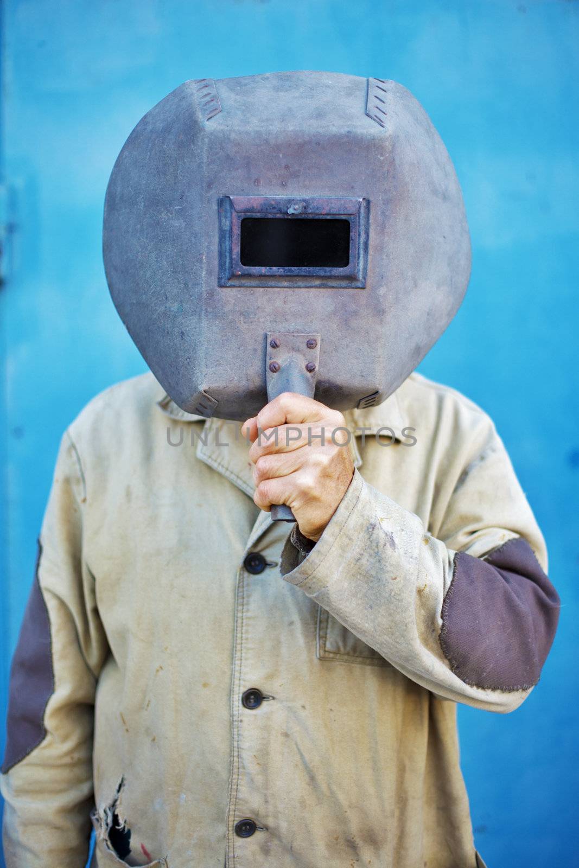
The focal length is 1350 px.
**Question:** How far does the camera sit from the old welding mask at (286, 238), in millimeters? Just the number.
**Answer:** 1120

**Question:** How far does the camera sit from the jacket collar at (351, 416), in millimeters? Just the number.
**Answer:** 1256

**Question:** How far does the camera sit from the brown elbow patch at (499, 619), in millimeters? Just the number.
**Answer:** 1123

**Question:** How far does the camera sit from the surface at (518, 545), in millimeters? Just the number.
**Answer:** 1189

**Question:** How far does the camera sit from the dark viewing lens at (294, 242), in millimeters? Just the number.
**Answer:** 1118

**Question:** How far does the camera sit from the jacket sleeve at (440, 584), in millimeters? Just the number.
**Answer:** 1099

